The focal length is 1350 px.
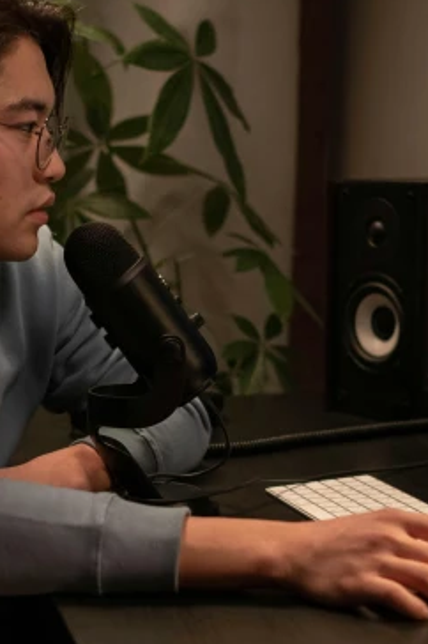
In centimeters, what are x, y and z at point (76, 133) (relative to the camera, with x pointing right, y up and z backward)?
(-26, 36, -256)

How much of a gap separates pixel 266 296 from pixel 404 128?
54 cm

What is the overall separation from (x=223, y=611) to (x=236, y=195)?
5.66 ft

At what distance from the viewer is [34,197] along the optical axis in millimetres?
1430

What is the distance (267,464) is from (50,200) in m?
0.41

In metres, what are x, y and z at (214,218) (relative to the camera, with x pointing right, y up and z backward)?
(0.00, 0.21, -2.69)

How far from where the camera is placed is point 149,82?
2.81 m

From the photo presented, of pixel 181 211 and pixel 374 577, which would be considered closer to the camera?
pixel 374 577

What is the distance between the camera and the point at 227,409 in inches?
78.1

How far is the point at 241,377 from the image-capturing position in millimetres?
2662

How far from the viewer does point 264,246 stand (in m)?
2.91

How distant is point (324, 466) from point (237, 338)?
1.29 metres

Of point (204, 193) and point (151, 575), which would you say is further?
point (204, 193)

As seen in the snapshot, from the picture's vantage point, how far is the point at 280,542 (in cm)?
112

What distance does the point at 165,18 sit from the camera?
2.76 metres

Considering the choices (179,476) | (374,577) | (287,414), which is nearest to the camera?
(374,577)

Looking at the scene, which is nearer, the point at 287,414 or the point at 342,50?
the point at 287,414

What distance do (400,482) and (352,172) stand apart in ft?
4.54

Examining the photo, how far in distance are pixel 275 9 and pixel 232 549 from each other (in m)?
1.90

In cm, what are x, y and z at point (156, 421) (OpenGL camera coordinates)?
(-6, -10, -141)

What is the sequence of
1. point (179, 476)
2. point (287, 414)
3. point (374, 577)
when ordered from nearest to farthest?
point (374, 577), point (179, 476), point (287, 414)

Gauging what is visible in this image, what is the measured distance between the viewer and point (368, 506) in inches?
53.3

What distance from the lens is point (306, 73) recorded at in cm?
288
